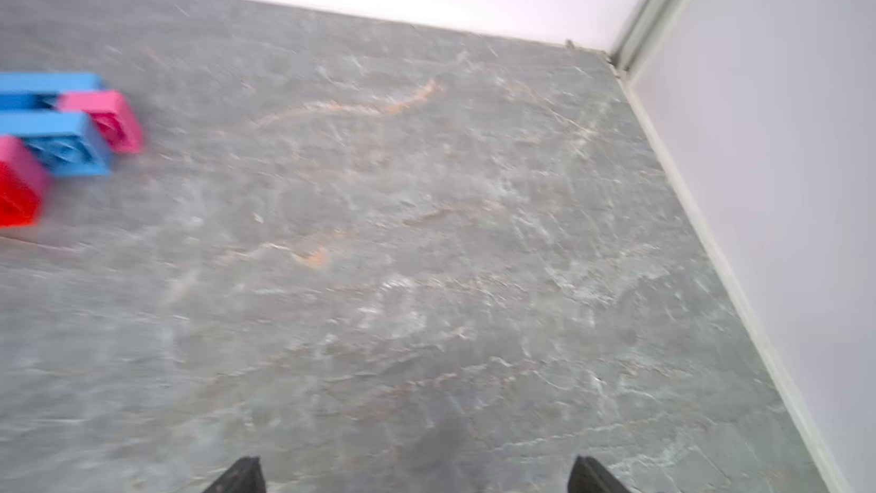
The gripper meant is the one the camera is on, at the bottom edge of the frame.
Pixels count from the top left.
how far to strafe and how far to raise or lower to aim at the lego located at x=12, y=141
left: 23.6 cm / up: 6.2 cm
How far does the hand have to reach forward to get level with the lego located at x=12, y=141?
about 15.4 cm
